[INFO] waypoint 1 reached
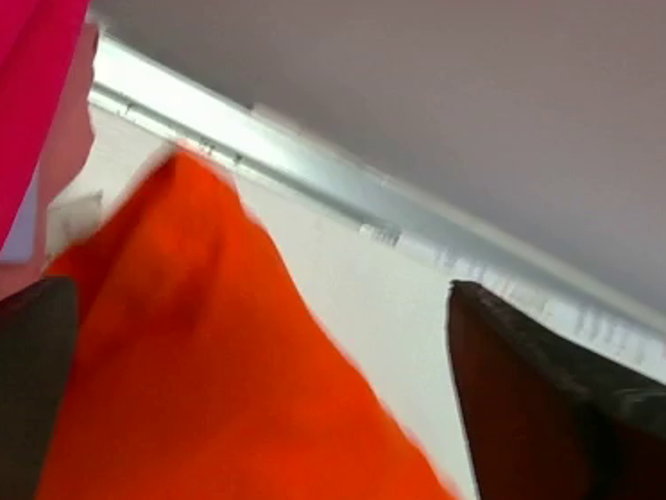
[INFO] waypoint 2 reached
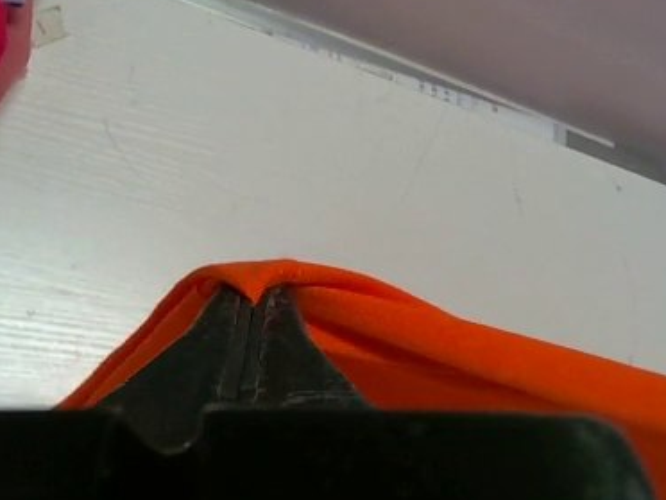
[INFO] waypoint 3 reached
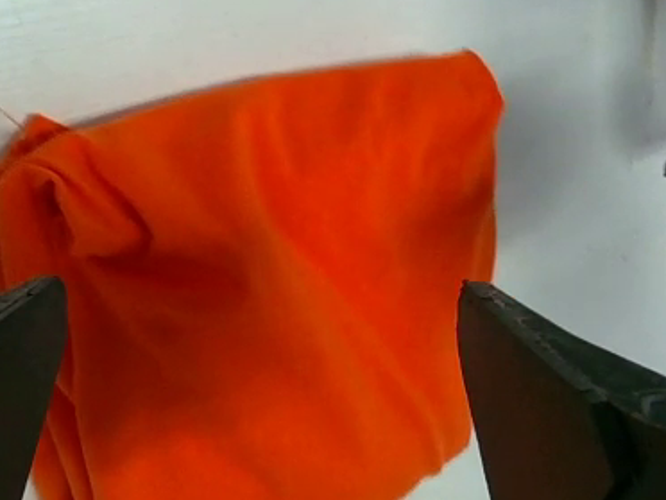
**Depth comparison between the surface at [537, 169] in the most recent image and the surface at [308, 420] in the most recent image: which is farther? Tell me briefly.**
The surface at [537, 169] in the most recent image is the farther one.

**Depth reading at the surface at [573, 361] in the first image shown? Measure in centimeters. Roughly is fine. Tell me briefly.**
Looks like 10 cm.

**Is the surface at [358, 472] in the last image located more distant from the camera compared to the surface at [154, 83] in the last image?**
yes

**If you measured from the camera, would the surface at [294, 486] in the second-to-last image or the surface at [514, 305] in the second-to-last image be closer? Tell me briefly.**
The surface at [294, 486] in the second-to-last image, it seems.

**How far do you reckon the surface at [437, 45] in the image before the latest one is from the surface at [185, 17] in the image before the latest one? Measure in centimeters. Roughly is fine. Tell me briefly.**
~21 cm

